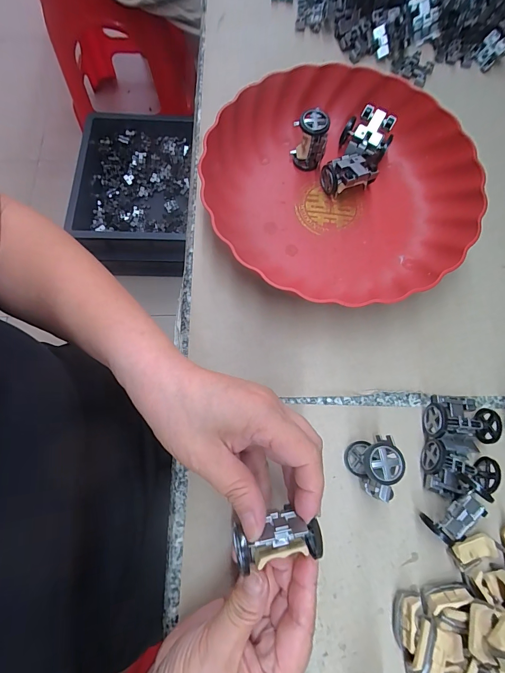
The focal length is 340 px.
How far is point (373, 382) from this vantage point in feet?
0.97

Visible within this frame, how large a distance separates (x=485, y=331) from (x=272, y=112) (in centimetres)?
30.4

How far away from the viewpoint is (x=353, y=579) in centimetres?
25.5

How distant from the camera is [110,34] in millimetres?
1321

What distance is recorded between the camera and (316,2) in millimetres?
415

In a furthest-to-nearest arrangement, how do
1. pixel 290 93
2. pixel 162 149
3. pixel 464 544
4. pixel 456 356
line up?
pixel 162 149 → pixel 290 93 → pixel 456 356 → pixel 464 544

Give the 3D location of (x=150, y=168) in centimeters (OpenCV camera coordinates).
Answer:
(-33.6, -55.3, 111.1)

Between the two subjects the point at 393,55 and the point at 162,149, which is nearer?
the point at 393,55

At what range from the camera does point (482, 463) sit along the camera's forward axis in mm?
273

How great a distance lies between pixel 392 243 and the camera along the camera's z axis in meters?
0.33

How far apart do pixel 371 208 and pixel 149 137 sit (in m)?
1.00

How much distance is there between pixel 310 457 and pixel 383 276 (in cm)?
20.2

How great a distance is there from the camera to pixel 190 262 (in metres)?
0.32

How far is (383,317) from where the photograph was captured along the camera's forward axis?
313mm

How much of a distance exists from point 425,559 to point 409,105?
1.347 feet

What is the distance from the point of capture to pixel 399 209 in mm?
347

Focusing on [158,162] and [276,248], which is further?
[158,162]

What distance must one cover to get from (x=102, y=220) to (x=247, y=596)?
1101 millimetres

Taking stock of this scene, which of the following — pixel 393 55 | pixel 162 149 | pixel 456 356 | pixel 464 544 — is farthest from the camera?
pixel 162 149

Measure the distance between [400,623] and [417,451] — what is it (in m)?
0.12

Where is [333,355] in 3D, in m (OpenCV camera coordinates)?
(0.071, 0.017, 0.300)

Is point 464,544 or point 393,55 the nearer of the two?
point 464,544

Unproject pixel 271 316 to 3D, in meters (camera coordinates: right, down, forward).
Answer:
(0.017, -0.019, 0.308)
